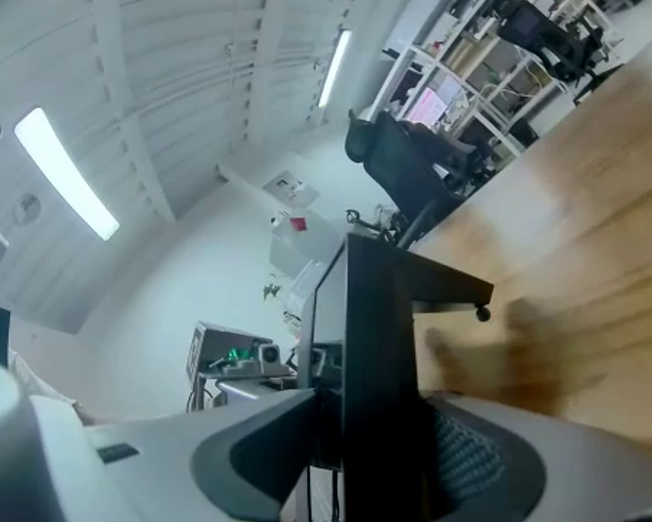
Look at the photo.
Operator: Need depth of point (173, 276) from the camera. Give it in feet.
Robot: Point (173, 276) sits about 7.4 ft away.
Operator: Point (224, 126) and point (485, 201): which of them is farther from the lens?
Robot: point (224, 126)
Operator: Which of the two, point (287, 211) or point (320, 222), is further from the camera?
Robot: point (287, 211)
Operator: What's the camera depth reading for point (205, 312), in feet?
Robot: Close to 7.2 ft.
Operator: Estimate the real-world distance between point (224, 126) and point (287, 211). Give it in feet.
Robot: Estimated: 4.4 ft.
